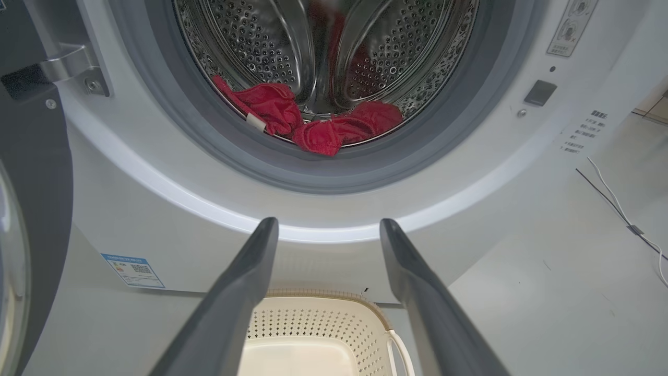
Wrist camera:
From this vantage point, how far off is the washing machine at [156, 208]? ~0.290 m
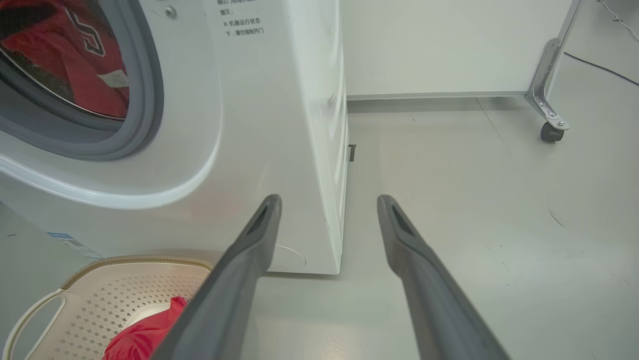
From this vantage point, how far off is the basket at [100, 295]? ~0.413 m
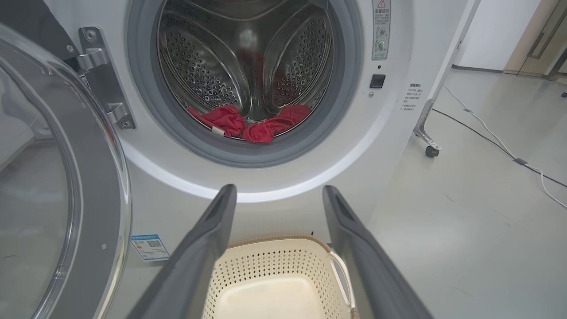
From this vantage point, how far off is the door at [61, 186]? ~0.205 m
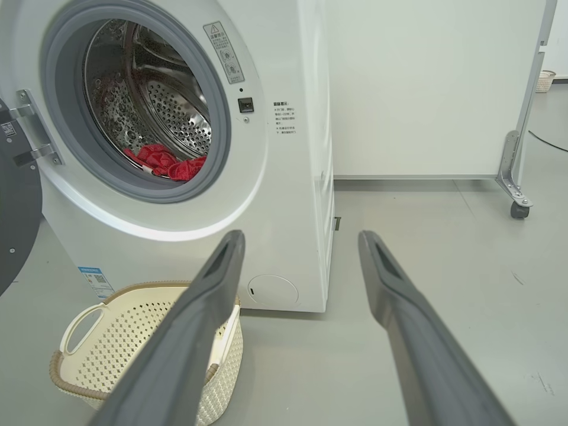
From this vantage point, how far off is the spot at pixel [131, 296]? ~0.596 m
